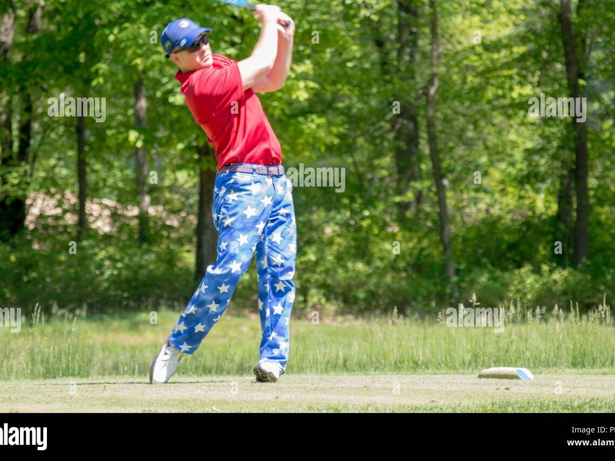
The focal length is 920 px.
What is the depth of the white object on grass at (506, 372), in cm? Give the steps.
Edges: (479, 372), (533, 375)
True size ≈ 36.3 cm
Apparent size = √((533 - 479)² + (375 - 372)²) = 54 px
Distance = focal length · true size / apparent size = 920 · 36.3 / 54 = 618.4 cm
